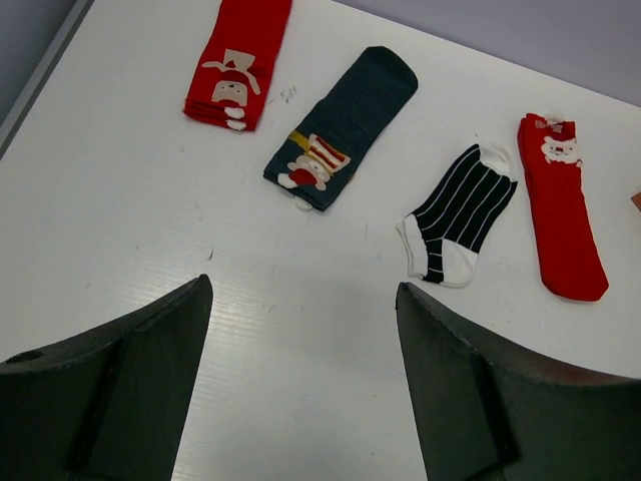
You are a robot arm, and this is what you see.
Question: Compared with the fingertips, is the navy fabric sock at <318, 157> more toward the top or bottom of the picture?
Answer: Top.

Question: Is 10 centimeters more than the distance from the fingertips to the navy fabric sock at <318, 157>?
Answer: No.

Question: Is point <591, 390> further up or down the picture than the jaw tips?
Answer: Down.

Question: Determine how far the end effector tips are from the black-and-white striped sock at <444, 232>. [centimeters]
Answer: 32.2 centimeters.

